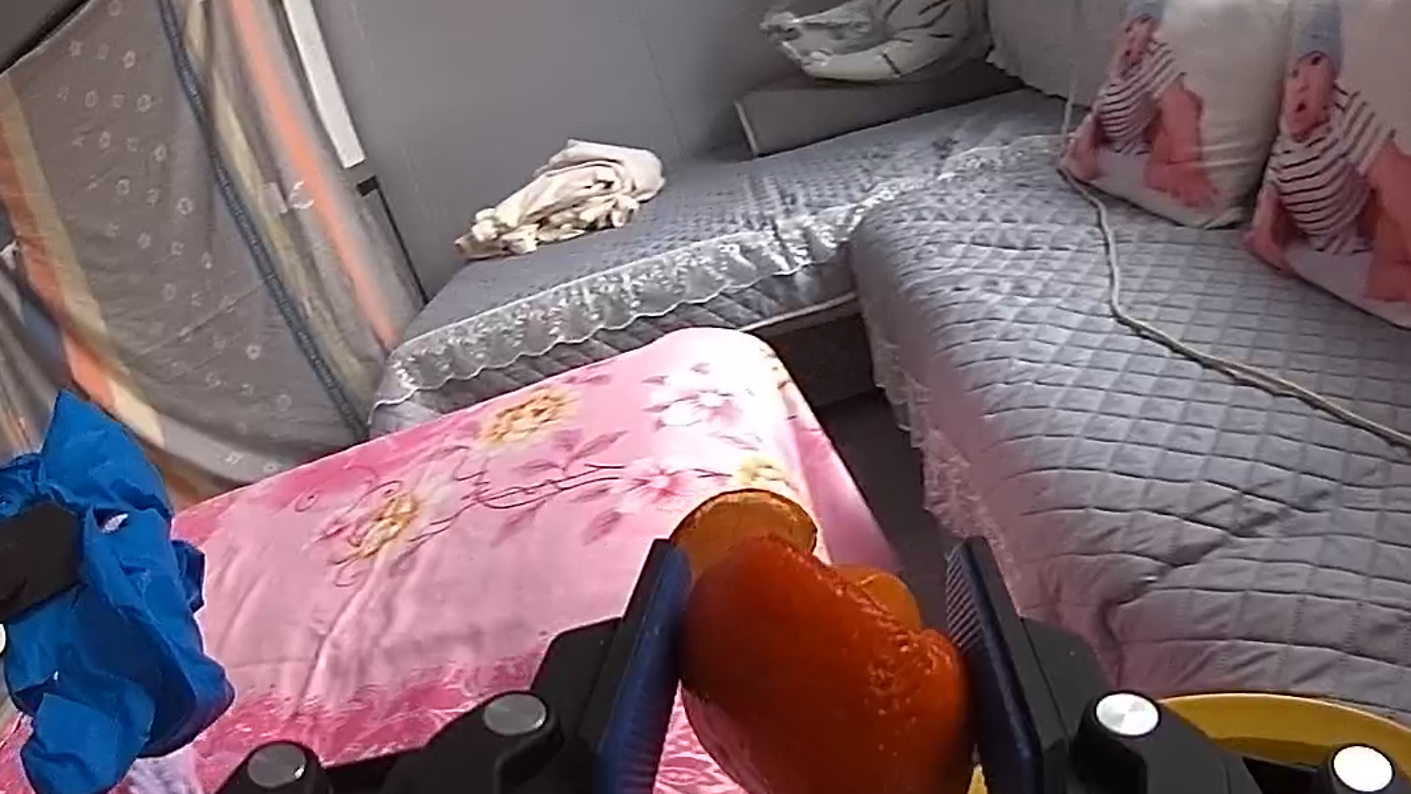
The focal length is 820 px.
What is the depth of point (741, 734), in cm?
9.4
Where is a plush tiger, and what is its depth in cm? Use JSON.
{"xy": [891, 0], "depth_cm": 196.9}
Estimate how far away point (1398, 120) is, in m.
0.62
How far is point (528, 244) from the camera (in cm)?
180.6
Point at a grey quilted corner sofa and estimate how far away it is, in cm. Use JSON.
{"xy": [1156, 445], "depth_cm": 59.1}
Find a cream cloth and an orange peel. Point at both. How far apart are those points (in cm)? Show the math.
Cream cloth: at (566, 193), depth ≈ 181.3 cm
Orange peel: at (824, 697), depth ≈ 8.7 cm
Offset across the image ≈ 72.2 cm
Depth offset = 181.3 − 8.7 = 172.6 cm
Total distance = √(offset across the image² + depth offset²) = √(72.2² + 172.6²) = 187.1 cm
